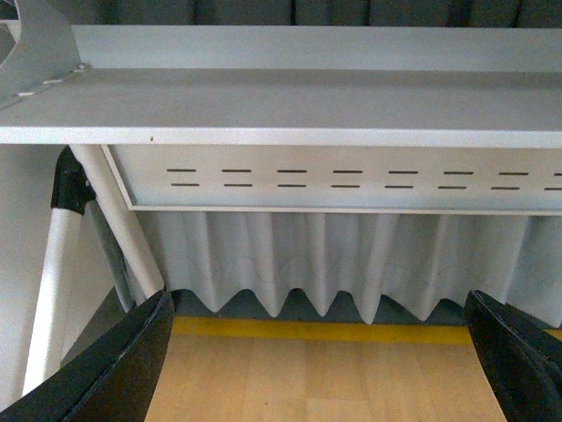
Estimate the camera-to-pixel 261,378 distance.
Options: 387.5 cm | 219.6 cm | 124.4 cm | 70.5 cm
70.5 cm
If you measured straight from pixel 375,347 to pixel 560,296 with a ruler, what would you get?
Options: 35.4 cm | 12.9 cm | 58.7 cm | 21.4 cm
35.4 cm
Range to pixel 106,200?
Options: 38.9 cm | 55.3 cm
55.3 cm
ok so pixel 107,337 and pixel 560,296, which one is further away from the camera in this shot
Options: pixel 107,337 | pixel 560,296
pixel 560,296
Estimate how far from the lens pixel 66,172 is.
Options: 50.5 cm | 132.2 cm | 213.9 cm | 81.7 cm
50.5 cm
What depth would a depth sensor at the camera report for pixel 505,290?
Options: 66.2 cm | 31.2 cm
66.2 cm
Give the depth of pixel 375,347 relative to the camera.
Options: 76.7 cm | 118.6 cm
76.7 cm
